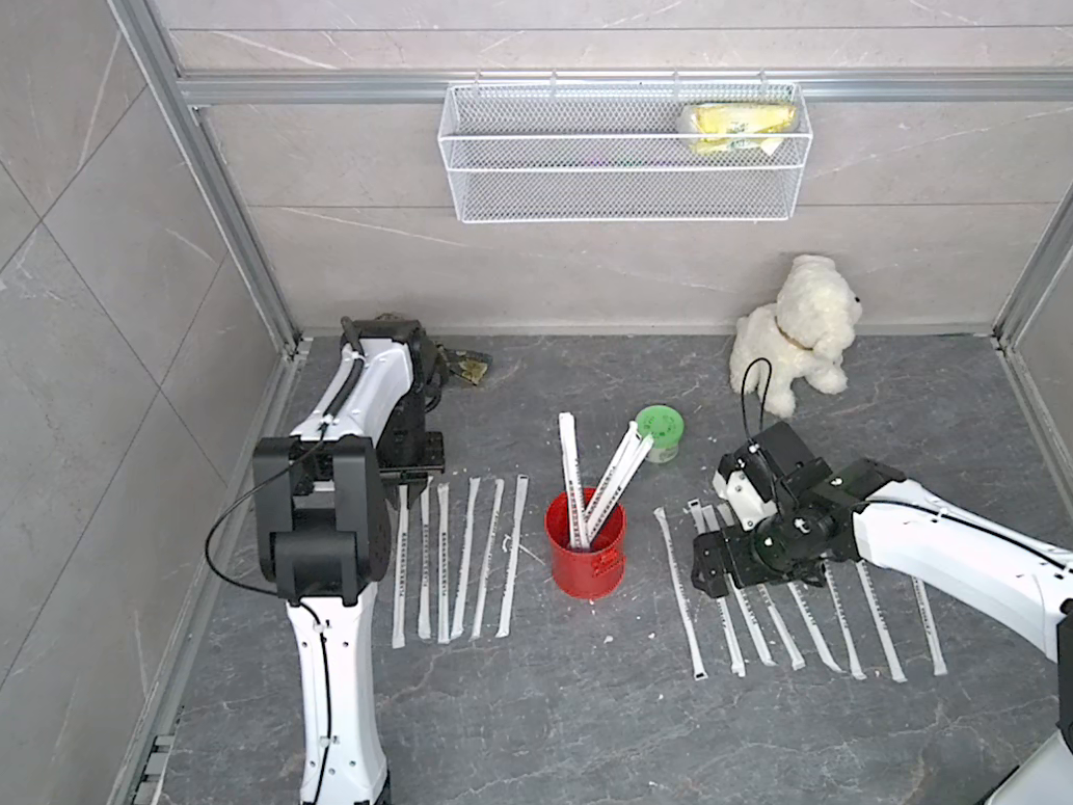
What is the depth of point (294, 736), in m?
0.842
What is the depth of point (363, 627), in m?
0.646
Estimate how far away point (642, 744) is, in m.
0.836
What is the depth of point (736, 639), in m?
0.905
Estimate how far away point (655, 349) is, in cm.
120.6
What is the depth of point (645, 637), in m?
0.909
